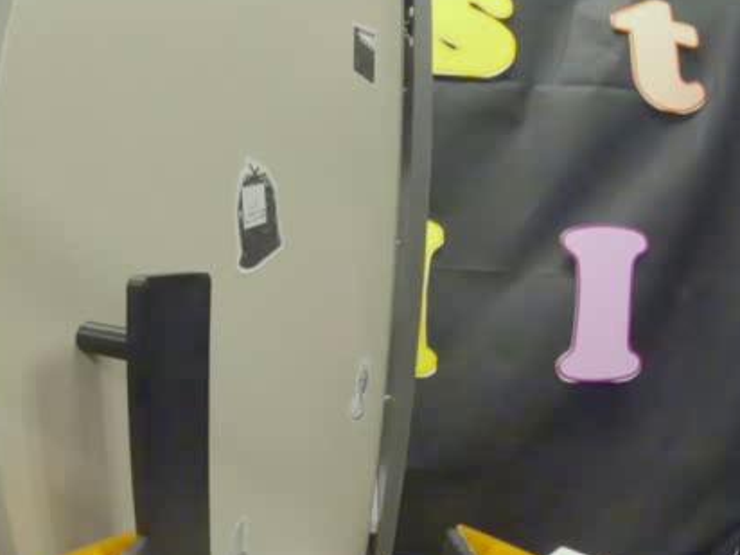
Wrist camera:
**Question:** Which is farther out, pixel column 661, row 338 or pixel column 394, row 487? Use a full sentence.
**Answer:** Between pixel column 661, row 338 and pixel column 394, row 487, the object deeper in the scene is pixel column 661, row 338.

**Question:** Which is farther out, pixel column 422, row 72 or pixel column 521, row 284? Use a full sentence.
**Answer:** Between pixel column 422, row 72 and pixel column 521, row 284, the object deeper in the scene is pixel column 521, row 284.

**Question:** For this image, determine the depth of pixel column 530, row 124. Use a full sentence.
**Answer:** Looking through the camera, pixel column 530, row 124 is about 94.1 cm away.

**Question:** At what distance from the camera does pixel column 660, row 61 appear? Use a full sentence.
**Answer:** The camera is separated from pixel column 660, row 61 by 90.5 cm.

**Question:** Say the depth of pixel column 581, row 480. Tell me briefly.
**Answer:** Pixel column 581, row 480 sits 92.9 cm from the camera.

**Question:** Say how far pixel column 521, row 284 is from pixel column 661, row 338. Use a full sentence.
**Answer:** A string stretched from pixel column 521, row 284 to pixel column 661, row 338 would measure 27.6 cm.

